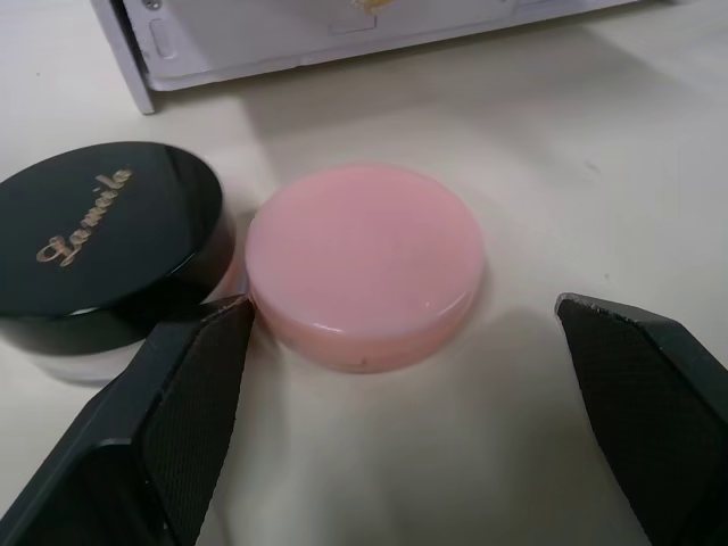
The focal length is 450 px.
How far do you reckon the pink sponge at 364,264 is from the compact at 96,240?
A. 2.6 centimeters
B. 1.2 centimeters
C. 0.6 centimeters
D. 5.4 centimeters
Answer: D
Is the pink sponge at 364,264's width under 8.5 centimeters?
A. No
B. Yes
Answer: B
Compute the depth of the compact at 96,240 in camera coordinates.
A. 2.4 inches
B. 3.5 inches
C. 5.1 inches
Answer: B
